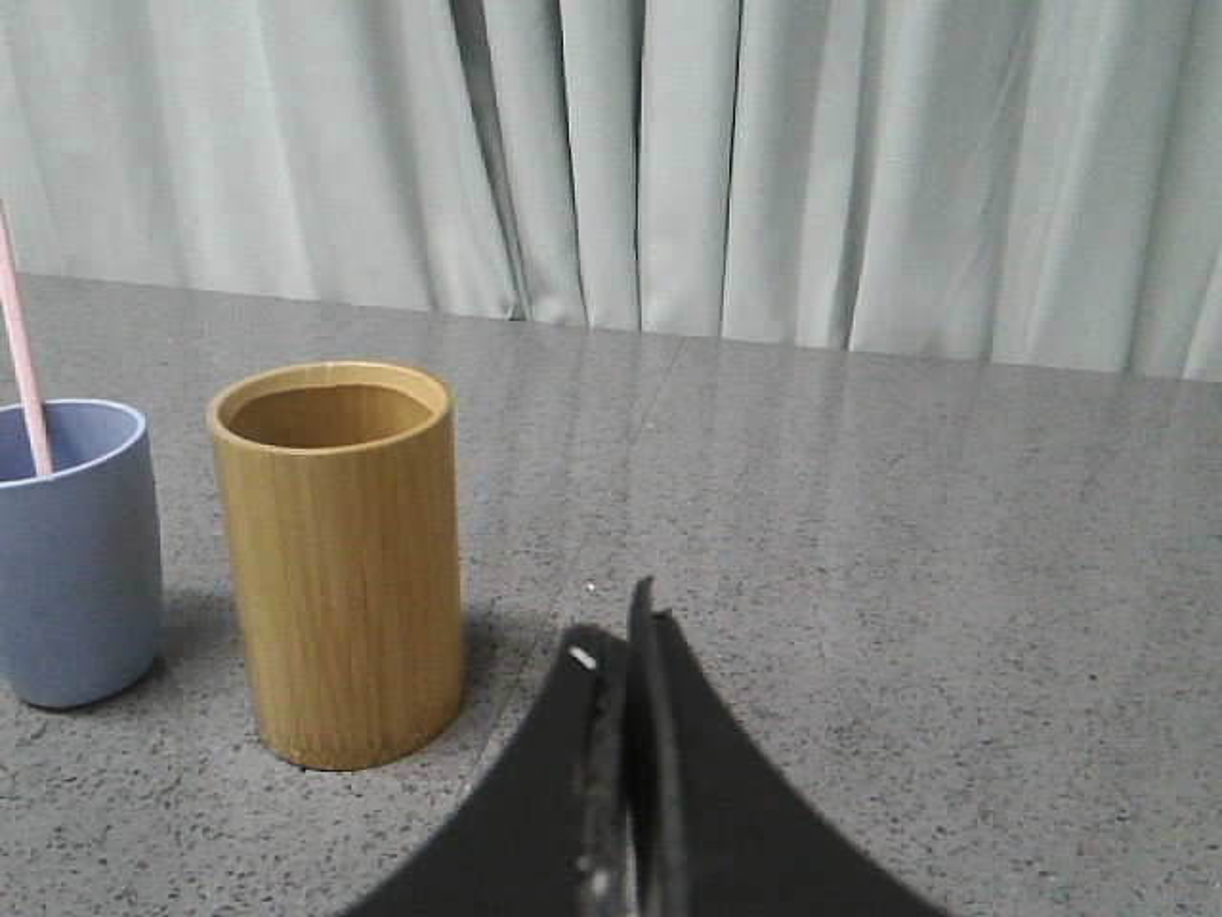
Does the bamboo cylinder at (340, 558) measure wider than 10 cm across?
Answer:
No
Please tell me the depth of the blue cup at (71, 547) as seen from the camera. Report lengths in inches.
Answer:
13.4 in
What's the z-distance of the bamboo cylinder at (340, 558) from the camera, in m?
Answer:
0.309 m
